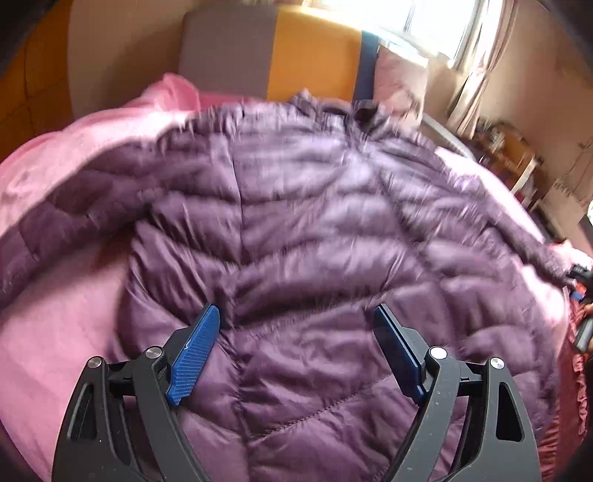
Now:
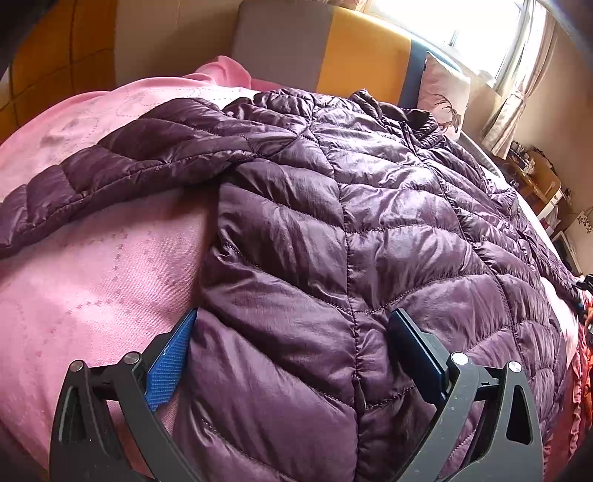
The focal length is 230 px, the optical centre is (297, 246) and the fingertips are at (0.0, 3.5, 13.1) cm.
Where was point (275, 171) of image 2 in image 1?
[178, 209]
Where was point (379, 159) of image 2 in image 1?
[303, 167]
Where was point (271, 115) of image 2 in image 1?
[188, 143]
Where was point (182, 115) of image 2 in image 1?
[108, 162]
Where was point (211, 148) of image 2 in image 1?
[126, 192]
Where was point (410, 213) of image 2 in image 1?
[322, 227]
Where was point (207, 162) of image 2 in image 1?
[122, 211]
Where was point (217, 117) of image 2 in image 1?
[138, 157]
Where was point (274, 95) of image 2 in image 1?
[203, 115]
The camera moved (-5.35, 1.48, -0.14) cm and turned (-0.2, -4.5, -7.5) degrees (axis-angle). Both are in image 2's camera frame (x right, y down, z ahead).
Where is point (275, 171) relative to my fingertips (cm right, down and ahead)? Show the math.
Same point in image 1: (178, 209)
Lens distortion: too large to triangulate
Depth by eye ≈ 15.3 cm
Right of the camera ≈ -1.5 cm
Down from the camera ≈ -5.2 cm
From the fingertips = (right, down, depth) - fingertips = (-1.5, -5.2, 15.3) - (0.0, 3.5, 13.1) = (-1.5, -8.7, 2.2) cm
Between the fingers? no
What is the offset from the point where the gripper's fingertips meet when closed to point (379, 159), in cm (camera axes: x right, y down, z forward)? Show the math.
Same point in image 1: (303, 167)
Lens distortion: too large to triangulate
Depth by eye ≈ 21.3 cm
Right of the camera ≈ 8.4 cm
Down from the camera ≈ -9.0 cm
From the fingertips = (right, down, depth) - fingertips = (8.4, -9.0, 21.3) - (0.0, 3.5, 13.1) = (8.4, -12.5, 8.2) cm
Between the fingers? no
